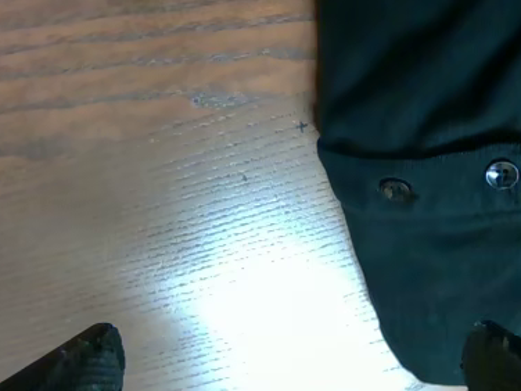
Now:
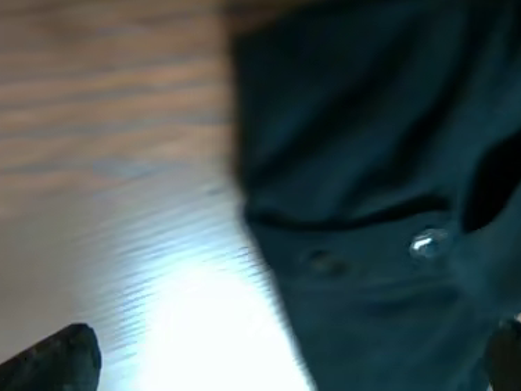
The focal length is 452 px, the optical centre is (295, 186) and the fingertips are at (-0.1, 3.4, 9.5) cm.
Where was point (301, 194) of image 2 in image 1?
[374, 125]
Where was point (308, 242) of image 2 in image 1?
[379, 171]
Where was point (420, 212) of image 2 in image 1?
[493, 144]
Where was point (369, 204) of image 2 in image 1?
[442, 135]
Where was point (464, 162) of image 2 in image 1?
out of view
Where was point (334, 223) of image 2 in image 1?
[406, 153]
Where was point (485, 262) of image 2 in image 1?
out of view
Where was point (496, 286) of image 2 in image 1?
out of view
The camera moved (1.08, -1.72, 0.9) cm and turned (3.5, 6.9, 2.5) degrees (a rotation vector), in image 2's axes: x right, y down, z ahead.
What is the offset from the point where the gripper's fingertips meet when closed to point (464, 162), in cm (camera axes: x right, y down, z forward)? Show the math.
Match in image 1: out of view, so can't triangulate
Depth ≈ 21.1 cm
Right of the camera = (x − centre x) × depth ÷ focal length = (464 − 295) × 21.1 ÷ 452 = 7.9 cm
Down from the camera = (y − centre y) × depth ÷ focal length = (162 − 186) × 21.1 ÷ 452 = -1.1 cm
Offset = (right, down, depth) − fingertips = (7.9, -1.1, 21.1) − (-0.1, 3.4, 9.5) = (8.0, -4.5, 11.6) cm
Between the fingers? no
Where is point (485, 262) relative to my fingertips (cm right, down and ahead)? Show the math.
Match in image 1: out of view, so can't triangulate
Depth ≈ 23.5 cm
Right of the camera = (x − centre x) × depth ÷ focal length = (485 − 295) × 23.5 ÷ 452 = 9.9 cm
Down from the camera = (y − centre y) × depth ÷ focal length = (262 − 186) × 23.5 ÷ 452 = 4.0 cm
Offset = (right, down, depth) − fingertips = (9.9, 4.0, 23.5) − (-0.1, 3.4, 9.5) = (10.0, 0.6, 14.0) cm
Between the fingers? no
